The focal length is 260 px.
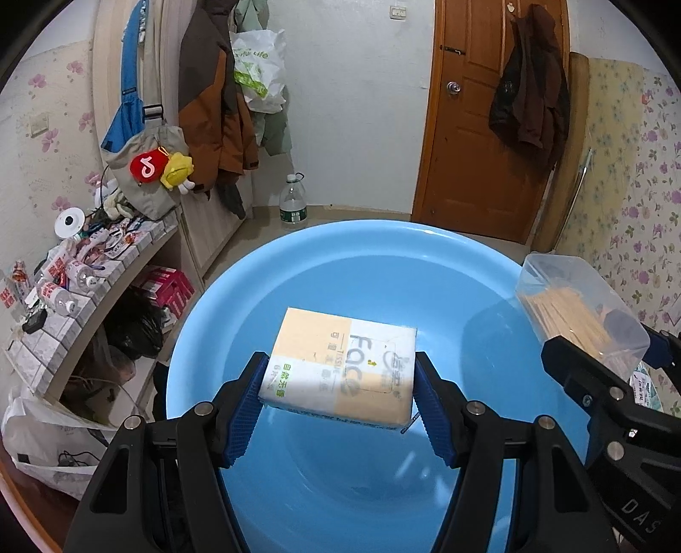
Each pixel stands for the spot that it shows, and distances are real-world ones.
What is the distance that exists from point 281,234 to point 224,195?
1.450 ft

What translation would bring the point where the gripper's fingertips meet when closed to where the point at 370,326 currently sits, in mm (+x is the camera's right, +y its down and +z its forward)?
(14, -17, -13)

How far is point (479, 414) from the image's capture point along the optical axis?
69 millimetres

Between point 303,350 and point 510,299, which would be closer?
point 303,350

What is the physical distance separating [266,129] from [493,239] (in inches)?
59.67

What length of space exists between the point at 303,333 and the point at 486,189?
1654 millimetres

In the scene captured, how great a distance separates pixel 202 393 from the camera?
0.11 metres

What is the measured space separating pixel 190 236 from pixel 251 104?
0.56 m

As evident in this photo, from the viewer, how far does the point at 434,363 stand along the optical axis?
0.22 m

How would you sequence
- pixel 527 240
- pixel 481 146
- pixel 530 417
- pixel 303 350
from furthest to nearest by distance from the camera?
pixel 527 240 → pixel 481 146 → pixel 530 417 → pixel 303 350

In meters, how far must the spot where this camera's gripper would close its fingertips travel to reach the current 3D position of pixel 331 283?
0.10

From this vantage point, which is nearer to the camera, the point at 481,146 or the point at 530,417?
the point at 530,417

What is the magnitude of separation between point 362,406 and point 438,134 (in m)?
1.50

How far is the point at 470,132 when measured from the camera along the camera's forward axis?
1144 mm

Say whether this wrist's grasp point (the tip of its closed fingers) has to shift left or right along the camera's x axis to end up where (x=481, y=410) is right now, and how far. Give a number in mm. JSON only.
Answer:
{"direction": "right", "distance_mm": 47}

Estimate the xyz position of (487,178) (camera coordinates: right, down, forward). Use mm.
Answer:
(888, -653, 1302)

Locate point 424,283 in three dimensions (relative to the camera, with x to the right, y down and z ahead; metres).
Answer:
(0.076, -0.003, 0.227)

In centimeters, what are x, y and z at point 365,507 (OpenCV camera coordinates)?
(1.7, 14.6, 12.7)

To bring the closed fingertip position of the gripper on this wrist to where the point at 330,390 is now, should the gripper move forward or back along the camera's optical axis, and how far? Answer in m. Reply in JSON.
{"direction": "back", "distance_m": 0.033}

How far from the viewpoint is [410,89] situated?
3.425ft

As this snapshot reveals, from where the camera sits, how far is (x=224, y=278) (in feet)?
0.52

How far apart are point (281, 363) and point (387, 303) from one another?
0.15m

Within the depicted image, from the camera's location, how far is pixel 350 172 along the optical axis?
4.603ft

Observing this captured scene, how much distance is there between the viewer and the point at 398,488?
140 millimetres

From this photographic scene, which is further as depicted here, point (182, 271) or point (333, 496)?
point (182, 271)

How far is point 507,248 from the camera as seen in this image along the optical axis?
1.47 meters

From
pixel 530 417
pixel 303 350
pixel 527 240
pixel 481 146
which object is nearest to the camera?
pixel 303 350
